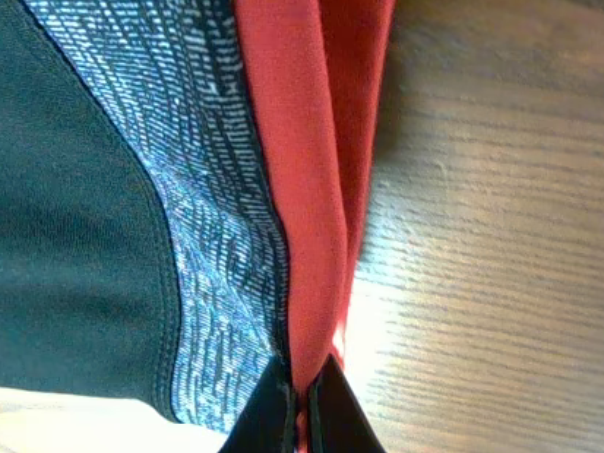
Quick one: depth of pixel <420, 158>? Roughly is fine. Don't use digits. Fourteen centimetres
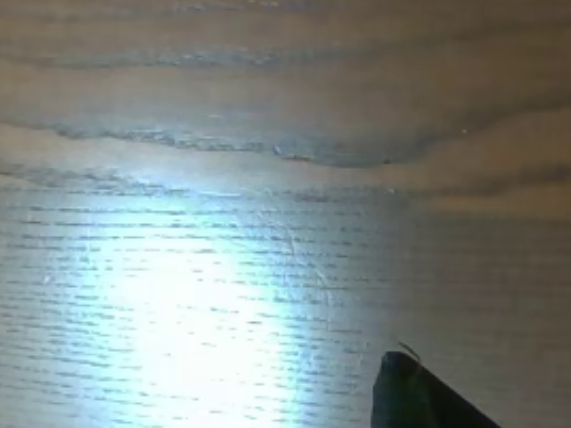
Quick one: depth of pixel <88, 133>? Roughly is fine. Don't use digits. Twenty-four centimetres
